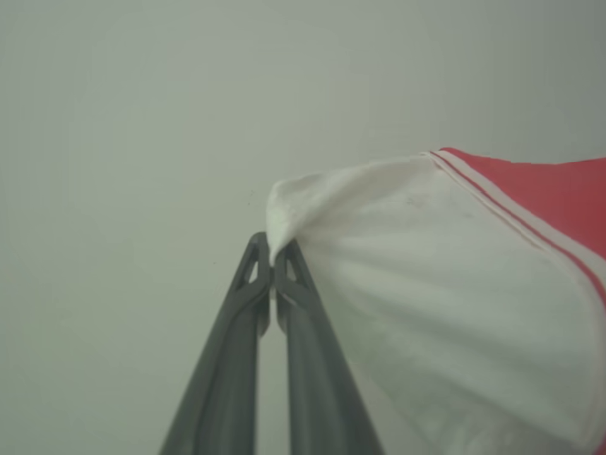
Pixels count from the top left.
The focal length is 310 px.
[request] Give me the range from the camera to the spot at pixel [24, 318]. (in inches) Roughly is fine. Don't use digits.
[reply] fifteen inches
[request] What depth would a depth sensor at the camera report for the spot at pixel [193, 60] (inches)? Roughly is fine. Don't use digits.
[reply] seventeen inches
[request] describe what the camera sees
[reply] A dark two-fingered gripper is pinching the edge of a white and red piece of fabric against a plain pale grey-green background.
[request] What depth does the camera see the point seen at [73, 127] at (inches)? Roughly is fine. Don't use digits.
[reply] sixteen inches
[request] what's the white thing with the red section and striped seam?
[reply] It's a piece of fabric, possibly a garment.
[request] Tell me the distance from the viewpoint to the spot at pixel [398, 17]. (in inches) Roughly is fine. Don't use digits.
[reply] nineteen inches
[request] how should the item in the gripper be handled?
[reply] Keep it pinched, move slowly, avoid snagging.
